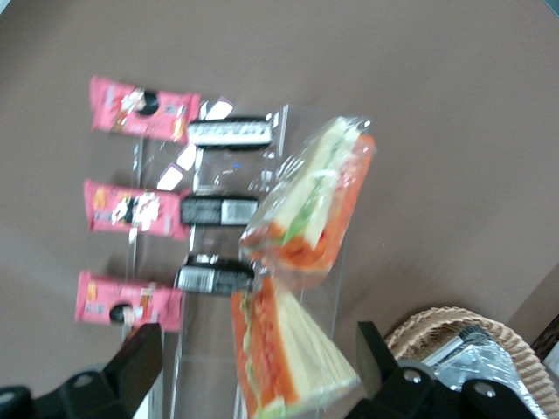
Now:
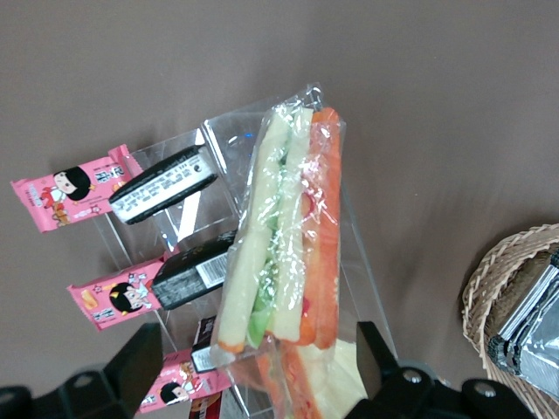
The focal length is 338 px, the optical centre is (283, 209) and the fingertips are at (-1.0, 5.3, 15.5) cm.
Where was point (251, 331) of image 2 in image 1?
[291, 227]
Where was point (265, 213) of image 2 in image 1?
[317, 171]
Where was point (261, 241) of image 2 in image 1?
[311, 184]
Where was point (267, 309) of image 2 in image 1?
[304, 221]
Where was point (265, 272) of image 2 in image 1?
[308, 202]
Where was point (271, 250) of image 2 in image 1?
[315, 191]
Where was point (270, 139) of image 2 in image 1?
[330, 134]
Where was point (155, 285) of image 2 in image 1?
[184, 203]
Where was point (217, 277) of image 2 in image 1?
[233, 217]
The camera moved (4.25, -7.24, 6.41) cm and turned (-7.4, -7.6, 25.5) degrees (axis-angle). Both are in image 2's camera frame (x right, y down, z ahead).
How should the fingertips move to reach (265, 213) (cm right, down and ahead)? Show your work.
Match in image 1: (317, 171)
Lens distortion: small
With the camera's turn undone = (317, 171) rotated by (7.4, 7.6, -25.5) degrees = (333, 104)
Parallax in y = 104 − 213 = -109 px
Pixels from centre = 104 − 209 = -105 px
Depth = (focal length × move down − pixels from centre × move ahead) / parallax = (338 × (-7.24) − (-105) × 6.41) / (-109) = (-2447.12 − (-673.05)) / (-109) = -1774.07 / (-109) = 16.3 cm
Right of the camera = (x − centre x) × depth / focal length = (265 − 283) × 16.3 / 338 = -0.9 cm
Down from the camera = (y − centre y) × depth / focal length = (213 − 209) × 16.3 / 338 = 0.2 cm
Offset = (right, down, depth) − fingertips = (-0.9, 0.2, 16.3) − (-1.0, 5.3, 15.5) = (0.1, -5.1, 0.8) cm
Is that point where the fingertips would close? no
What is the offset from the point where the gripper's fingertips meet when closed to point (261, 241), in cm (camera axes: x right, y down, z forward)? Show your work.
Match in image 1: (311, 184)
Lens distortion: small
With the camera's turn undone = (311, 184) rotated by (7.4, 7.6, -25.5) degrees = (333, 120)
Parallax in y = 120 − 241 = -121 px
Pixels from centre = 120 − 209 = -89 px
Depth = (focal length × move down − pixels from centre × move ahead) / parallax = (338 × (-7.24) − (-89) × 6.41) / (-121) = (-2447.12 − (-570.49)) / (-121) = -1876.63 / (-121) = 15.5 cm
Right of the camera = (x − centre x) × depth / focal length = (261 − 283) × 15.5 / 338 = -1.0 cm
Down from the camera = (y − centre y) × depth / focal length = (241 − 209) × 15.5 / 338 = 1.5 cm
Offset = (right, down, depth) − fingertips = (-1.0, 1.5, 15.5) − (-1.0, 5.3, 15.5) = (0.0, -3.8, 0.0) cm
Is that point where the fingertips would close? no
